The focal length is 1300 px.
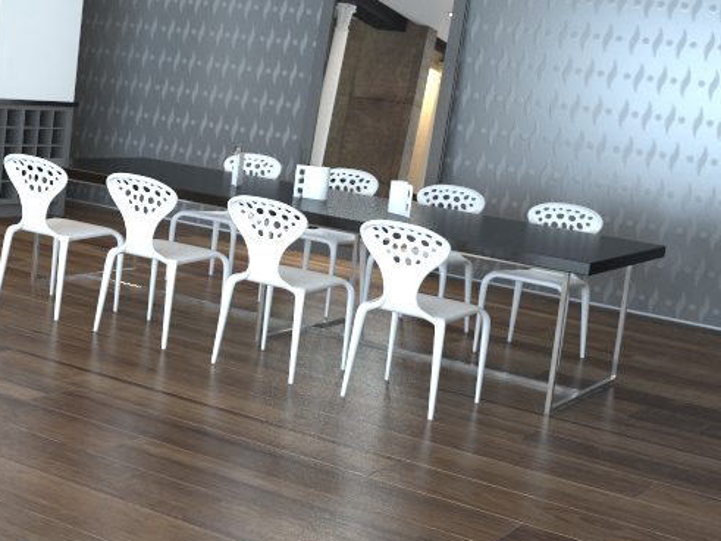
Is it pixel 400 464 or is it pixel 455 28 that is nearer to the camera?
pixel 400 464

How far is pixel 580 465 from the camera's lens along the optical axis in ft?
17.4

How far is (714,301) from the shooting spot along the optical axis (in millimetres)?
8929

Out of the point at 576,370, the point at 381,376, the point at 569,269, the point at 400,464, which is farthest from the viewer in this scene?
the point at 576,370

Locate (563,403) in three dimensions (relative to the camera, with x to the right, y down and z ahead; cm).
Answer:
(94, 62, 621)

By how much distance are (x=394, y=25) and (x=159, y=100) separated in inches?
91.3

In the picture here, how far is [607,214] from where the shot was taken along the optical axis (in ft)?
30.2

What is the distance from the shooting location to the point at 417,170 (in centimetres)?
970

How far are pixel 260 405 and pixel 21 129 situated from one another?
202 inches

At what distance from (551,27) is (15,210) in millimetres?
4328

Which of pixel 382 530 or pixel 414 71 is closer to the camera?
pixel 382 530

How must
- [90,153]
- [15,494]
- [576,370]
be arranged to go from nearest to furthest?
1. [15,494]
2. [576,370]
3. [90,153]

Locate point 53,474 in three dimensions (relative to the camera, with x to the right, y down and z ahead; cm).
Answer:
(-103, 69, 435)

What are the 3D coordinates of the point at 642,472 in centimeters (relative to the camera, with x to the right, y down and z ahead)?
(111, 80, 532)

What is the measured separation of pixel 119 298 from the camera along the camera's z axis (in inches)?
292

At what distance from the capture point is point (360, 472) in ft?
15.8

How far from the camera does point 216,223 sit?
27.8ft

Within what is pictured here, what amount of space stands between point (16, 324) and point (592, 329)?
3.71 meters

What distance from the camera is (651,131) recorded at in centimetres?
903

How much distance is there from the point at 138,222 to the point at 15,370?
3.58 ft

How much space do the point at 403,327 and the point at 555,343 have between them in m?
1.73

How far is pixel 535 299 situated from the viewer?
9216 millimetres

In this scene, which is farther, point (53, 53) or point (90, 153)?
point (90, 153)
